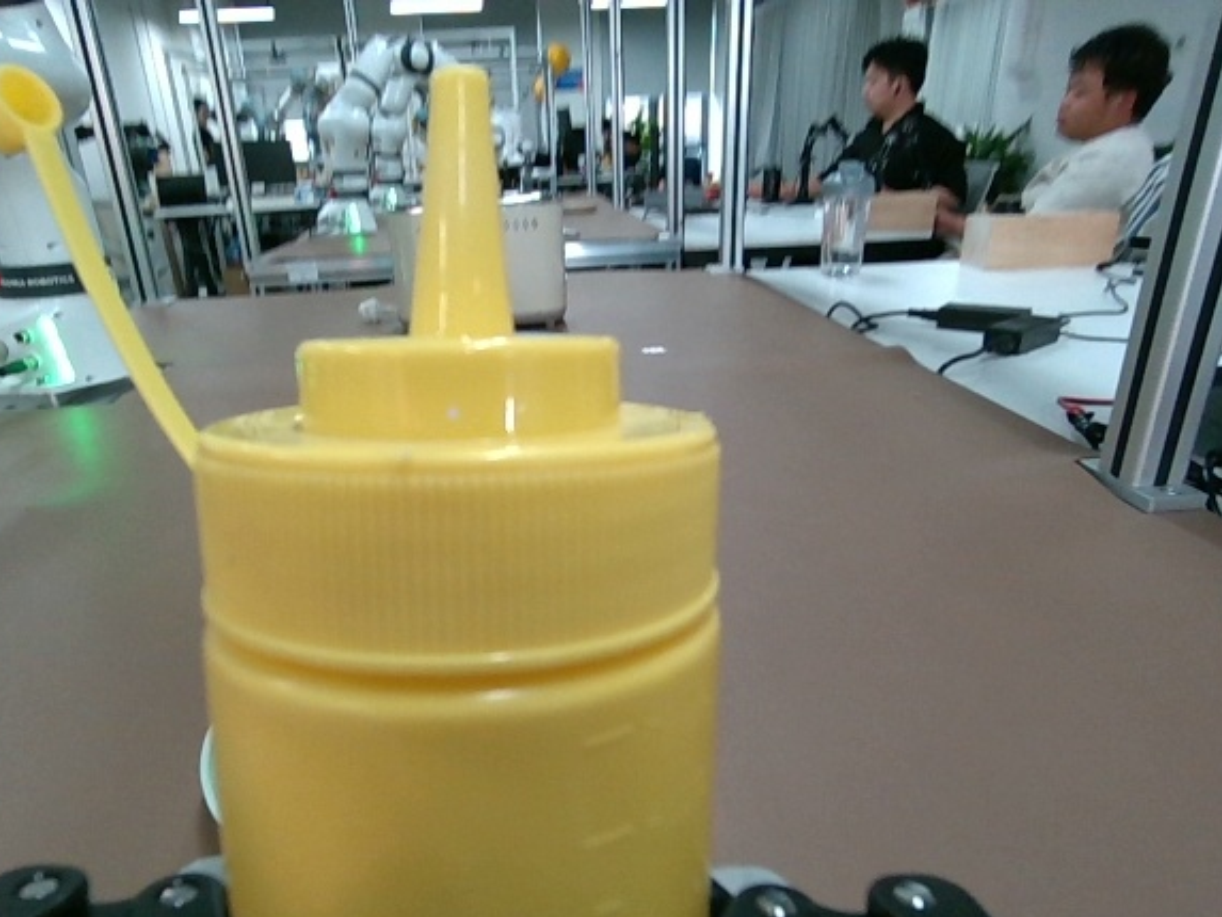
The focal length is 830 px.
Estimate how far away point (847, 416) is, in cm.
76.4
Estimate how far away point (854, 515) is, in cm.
57.0
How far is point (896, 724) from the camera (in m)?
0.366
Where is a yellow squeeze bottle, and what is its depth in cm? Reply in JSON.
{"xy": [459, 549], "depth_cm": 7.0}
